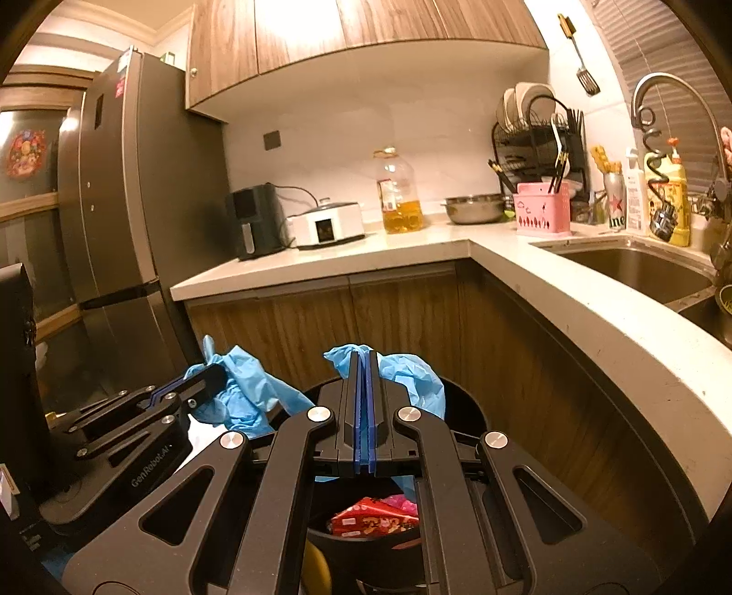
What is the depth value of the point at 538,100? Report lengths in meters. About 0.67 m from the camera.
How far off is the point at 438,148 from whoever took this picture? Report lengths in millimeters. 1118 mm.
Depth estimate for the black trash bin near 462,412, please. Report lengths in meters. The camera is 0.26 m from the black trash bin near 462,412.
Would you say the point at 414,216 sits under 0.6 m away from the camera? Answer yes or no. no
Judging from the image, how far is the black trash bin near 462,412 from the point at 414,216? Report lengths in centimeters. It comes to 86 cm.
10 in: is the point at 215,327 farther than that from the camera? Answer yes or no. yes
